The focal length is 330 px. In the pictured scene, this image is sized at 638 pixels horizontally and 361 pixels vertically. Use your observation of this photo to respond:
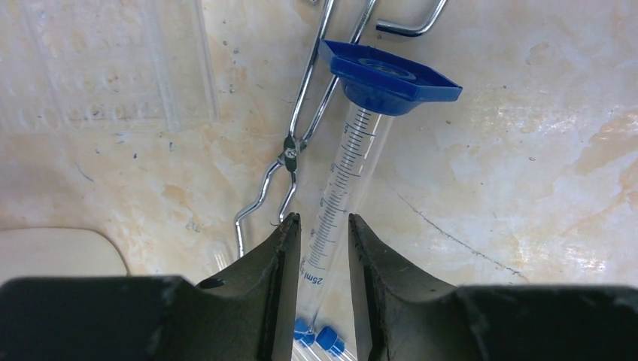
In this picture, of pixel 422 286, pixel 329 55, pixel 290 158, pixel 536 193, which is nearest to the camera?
pixel 422 286

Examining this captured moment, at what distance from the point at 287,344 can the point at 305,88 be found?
0.119 m

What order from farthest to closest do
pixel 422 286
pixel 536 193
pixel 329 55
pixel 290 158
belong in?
pixel 290 158 → pixel 536 193 → pixel 329 55 → pixel 422 286

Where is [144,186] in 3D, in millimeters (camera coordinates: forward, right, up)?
(228, -127, -4)

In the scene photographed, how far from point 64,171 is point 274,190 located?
184 millimetres

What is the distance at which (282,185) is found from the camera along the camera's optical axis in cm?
19.1

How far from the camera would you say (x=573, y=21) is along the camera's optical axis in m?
0.122

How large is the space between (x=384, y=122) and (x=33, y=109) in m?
0.262

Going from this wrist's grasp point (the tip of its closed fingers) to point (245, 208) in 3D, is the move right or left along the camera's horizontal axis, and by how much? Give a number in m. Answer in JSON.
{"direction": "left", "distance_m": 0.050}

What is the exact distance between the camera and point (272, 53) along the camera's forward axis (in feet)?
0.543

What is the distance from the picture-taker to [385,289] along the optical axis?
0.222 ft

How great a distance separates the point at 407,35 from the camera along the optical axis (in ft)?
0.466

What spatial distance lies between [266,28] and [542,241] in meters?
0.170

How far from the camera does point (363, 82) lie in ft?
0.375

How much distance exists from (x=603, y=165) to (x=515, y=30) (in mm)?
68

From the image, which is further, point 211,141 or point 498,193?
point 211,141

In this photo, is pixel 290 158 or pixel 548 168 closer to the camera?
pixel 548 168

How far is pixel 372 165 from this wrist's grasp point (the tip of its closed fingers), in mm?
37

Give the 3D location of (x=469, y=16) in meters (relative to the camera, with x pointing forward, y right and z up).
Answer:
(0.133, 0.060, 0.067)

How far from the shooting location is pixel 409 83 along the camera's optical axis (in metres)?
0.110

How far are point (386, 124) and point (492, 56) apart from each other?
0.052 meters

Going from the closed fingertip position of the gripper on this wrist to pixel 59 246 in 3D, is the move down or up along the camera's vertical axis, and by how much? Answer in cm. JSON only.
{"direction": "down", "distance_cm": 3.9}

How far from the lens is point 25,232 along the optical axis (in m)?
0.293

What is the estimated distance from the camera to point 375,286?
74 mm

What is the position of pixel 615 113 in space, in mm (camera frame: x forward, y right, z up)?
(128, 116, 27)

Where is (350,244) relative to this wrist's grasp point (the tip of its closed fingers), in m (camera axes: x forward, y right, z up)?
(-0.015, 0.011, -0.007)
